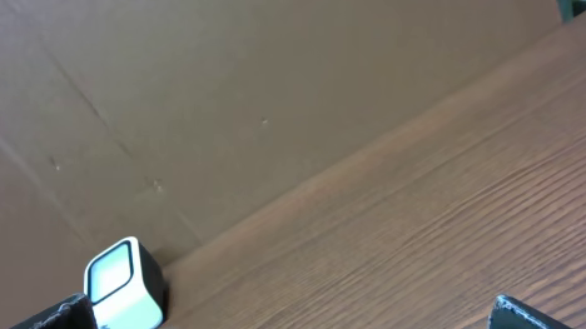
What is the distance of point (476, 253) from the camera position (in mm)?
336

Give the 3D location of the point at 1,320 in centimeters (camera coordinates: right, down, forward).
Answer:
(-49.0, 26.4, 67.0)

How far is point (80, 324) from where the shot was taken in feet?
0.290

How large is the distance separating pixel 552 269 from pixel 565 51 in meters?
0.383

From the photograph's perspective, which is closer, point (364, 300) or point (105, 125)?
point (364, 300)

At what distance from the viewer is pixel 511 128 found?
459 mm

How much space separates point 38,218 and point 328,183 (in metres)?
0.450

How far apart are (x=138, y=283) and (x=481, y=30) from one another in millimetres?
595

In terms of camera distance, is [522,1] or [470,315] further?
[522,1]

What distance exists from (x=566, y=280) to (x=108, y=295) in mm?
487

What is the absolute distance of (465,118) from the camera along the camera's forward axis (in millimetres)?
536

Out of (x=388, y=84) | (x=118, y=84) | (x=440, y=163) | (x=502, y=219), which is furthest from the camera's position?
(x=388, y=84)

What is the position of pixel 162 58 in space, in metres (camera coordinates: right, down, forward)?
(-0.182, -0.148, 0.565)

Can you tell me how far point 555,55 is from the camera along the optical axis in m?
0.549

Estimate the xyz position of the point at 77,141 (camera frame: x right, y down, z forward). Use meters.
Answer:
(-0.315, -0.033, 0.588)

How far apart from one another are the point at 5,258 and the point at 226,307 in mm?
414

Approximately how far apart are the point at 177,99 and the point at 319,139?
220mm

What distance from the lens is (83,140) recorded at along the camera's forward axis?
0.588m

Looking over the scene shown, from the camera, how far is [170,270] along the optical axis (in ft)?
2.083

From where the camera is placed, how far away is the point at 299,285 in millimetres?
428

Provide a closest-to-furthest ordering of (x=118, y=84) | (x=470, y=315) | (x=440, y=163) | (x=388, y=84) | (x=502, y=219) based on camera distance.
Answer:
1. (x=470, y=315)
2. (x=502, y=219)
3. (x=440, y=163)
4. (x=118, y=84)
5. (x=388, y=84)

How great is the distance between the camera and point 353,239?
0.443 m

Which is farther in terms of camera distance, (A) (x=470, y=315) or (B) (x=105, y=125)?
(B) (x=105, y=125)
